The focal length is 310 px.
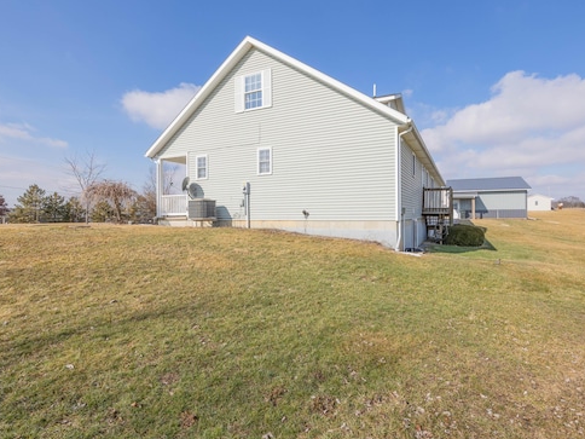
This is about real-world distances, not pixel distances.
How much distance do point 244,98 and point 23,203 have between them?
24.8m

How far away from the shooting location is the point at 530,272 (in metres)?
8.07

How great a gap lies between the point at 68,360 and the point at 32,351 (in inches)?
21.8

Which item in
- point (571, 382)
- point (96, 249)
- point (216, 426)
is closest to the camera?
point (216, 426)

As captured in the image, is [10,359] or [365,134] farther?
[365,134]

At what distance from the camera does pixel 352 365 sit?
148 inches

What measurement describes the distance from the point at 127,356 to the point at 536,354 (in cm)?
530

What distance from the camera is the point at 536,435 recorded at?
2.60 metres

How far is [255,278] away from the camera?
6.70m

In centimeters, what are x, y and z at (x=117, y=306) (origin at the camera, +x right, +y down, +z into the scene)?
(-270, 135, 520)

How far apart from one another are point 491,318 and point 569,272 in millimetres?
5697

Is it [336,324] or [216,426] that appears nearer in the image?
[216,426]

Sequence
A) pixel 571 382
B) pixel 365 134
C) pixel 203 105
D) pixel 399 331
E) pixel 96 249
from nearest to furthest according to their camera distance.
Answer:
pixel 571 382, pixel 399 331, pixel 96 249, pixel 365 134, pixel 203 105

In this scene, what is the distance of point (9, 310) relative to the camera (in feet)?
16.2

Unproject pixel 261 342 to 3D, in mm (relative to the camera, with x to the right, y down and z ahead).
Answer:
(-379, 1630, 4231)

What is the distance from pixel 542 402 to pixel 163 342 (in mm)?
4396

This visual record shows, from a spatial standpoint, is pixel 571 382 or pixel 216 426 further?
pixel 571 382

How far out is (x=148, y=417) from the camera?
2928mm

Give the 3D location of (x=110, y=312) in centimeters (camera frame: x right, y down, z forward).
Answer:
(-269, 139, 499)

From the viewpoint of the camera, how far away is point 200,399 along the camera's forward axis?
3161 mm

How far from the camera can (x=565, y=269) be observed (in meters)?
9.15

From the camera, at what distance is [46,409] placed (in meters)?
3.06

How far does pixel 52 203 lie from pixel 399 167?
95.5ft
